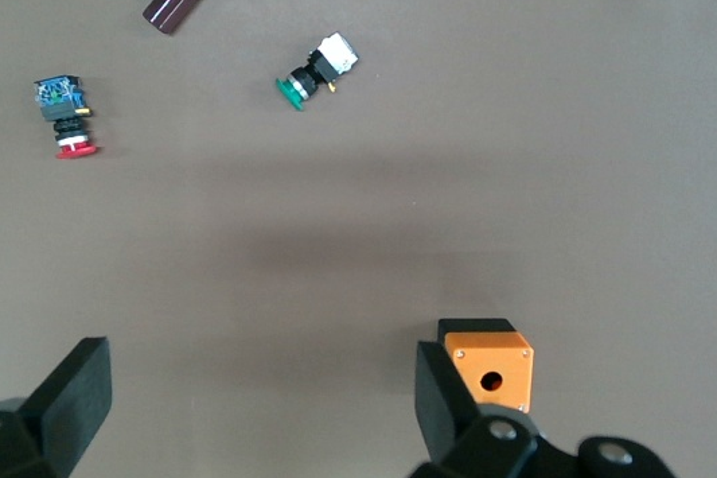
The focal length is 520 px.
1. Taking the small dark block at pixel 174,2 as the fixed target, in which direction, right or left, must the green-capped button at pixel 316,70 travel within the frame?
left
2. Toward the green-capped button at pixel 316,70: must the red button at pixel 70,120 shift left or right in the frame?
right
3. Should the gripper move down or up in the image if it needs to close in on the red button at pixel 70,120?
up
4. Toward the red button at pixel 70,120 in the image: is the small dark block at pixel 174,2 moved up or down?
down
